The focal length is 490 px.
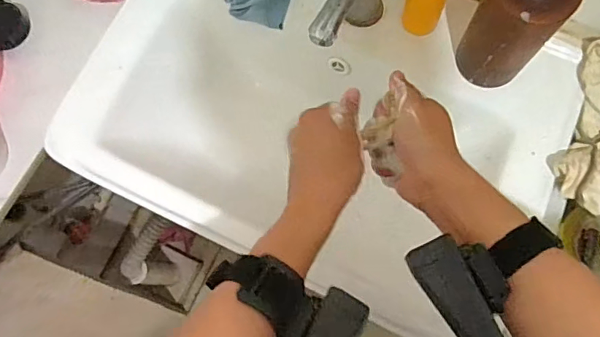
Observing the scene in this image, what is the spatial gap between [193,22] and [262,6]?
0.087 meters

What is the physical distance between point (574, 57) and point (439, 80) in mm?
138

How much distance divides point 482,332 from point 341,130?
166mm

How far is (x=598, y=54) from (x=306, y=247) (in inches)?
14.34

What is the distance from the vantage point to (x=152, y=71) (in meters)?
0.545

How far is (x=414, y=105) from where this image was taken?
36.1 centimetres

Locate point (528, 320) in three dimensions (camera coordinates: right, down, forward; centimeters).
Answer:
(13.4, 8.8, 29.0)

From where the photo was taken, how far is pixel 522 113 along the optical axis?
0.484 m

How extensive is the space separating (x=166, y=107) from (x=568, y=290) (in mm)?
434

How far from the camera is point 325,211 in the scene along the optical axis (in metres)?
0.354

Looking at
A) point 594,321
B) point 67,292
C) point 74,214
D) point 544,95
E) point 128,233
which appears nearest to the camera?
point 594,321

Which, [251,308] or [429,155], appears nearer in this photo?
[251,308]

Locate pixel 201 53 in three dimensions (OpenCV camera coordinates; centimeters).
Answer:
(-11.4, -13.5, 56.0)

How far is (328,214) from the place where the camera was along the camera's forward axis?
354 mm

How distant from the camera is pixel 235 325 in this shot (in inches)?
11.65

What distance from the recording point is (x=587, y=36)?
19.27 inches

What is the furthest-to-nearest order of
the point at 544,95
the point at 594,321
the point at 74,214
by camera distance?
the point at 74,214, the point at 544,95, the point at 594,321

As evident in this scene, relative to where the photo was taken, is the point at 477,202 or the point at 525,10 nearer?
the point at 477,202

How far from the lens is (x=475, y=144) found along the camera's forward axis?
0.510 meters

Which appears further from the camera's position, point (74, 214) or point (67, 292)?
point (74, 214)

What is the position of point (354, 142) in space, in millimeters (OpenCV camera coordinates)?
(42, -21, 369)

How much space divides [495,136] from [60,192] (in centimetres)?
73.6

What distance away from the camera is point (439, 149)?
1.124 ft
